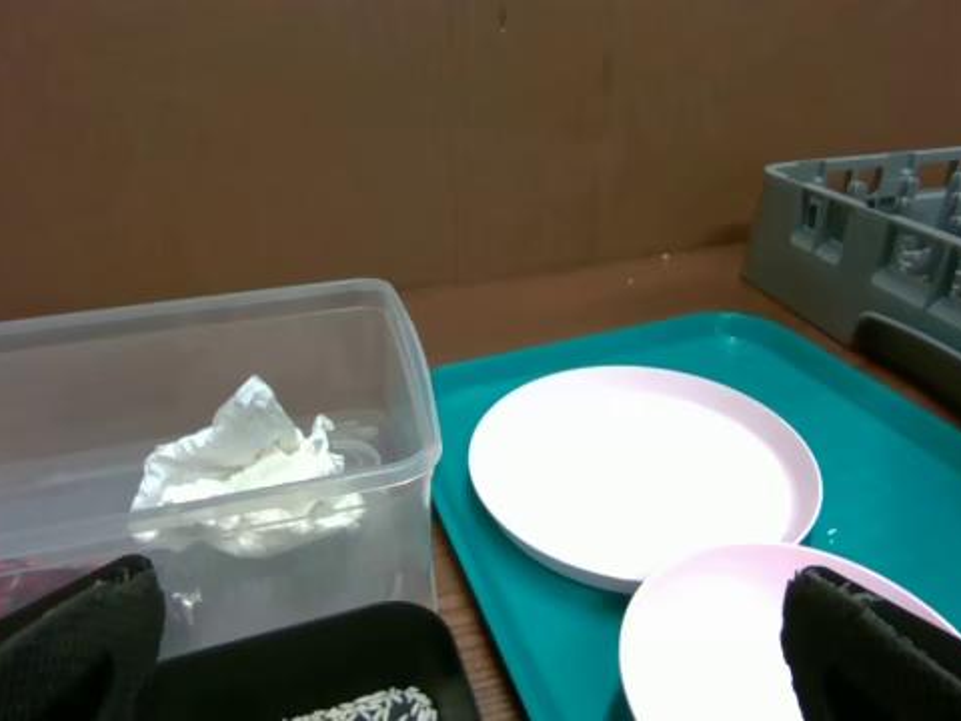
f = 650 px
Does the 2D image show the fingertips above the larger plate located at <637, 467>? No.
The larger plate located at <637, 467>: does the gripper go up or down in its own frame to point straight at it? Move the gripper down.
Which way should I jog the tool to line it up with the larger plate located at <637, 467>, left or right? It's right for the larger plate located at <637, 467>.
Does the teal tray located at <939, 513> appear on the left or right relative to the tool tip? Looks like right.
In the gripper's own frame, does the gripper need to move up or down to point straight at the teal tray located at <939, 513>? It's down in the gripper's frame.
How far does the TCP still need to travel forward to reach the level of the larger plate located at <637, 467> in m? 0.237 metres from the fingertips.
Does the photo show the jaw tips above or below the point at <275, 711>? The jaw tips appear above the point at <275, 711> in the photo.
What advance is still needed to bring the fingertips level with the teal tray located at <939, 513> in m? Looks like 0.197 metres.
